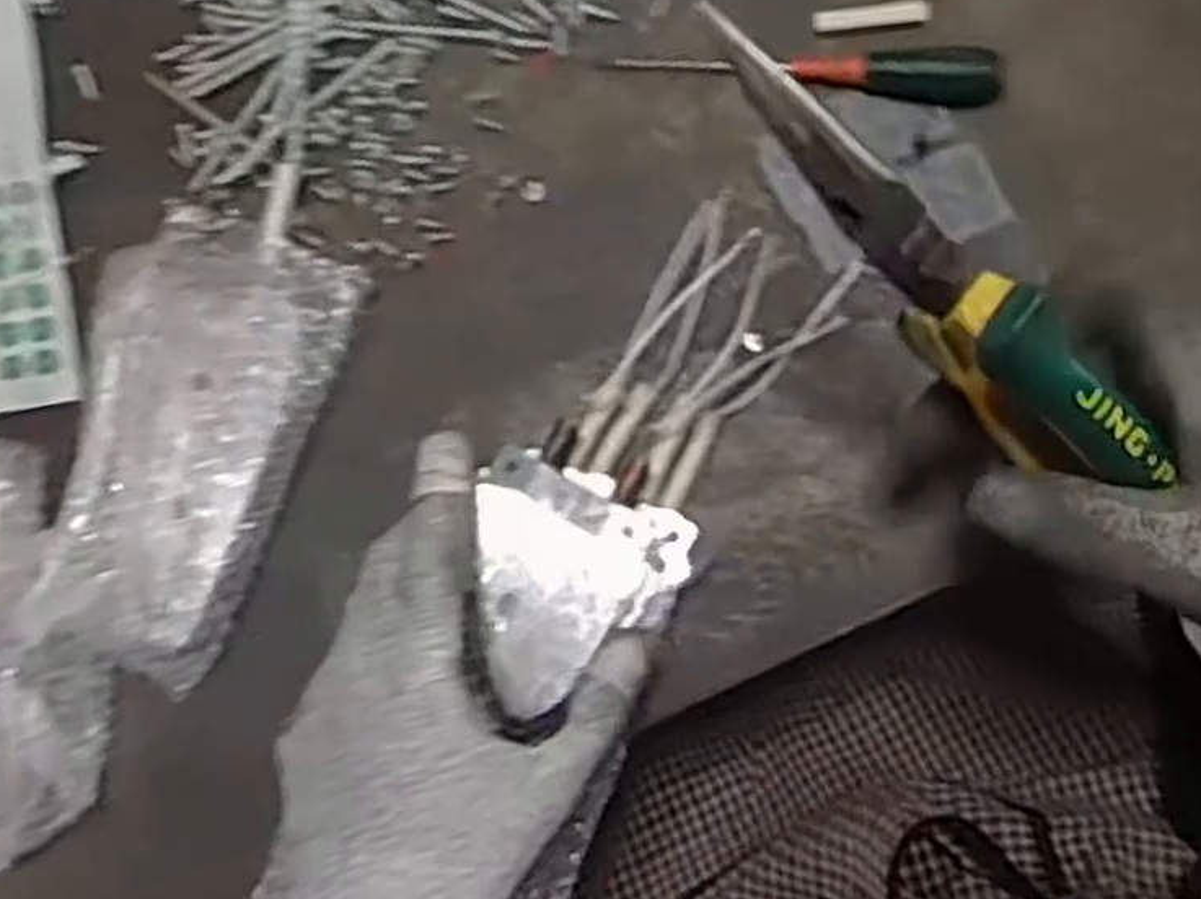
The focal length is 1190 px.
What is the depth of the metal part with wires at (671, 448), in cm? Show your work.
Edge pixels: (856, 260), (508, 714)
Physical size across the view ≈ 19.8 cm
Size in pixels = √((856 − 508)² + (714 − 260)²) = 572 px
Depth = focal length × physical size / size in pixels = 1190 × 19.8 / 572 = 41.2 cm
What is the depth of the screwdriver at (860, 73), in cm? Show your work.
Edge pixels: (601, 67), (1004, 67)
Physical size across the view ≈ 14.7 cm
Size in pixels = 1004 − 601 = 403 px
Depth = focal length × physical size / size in pixels = 1190 × 14.7 / 403 = 43.4 cm
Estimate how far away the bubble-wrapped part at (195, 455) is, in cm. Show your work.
Edge pixels: (257, 225), (83, 648)
Physical size across the view ≈ 16.4 cm
Size in pixels = √((257 − 83)² + (648 − 225)²) = 457 px
Depth = focal length × physical size / size in pixels = 1190 × 16.4 / 457 = 42.7 cm
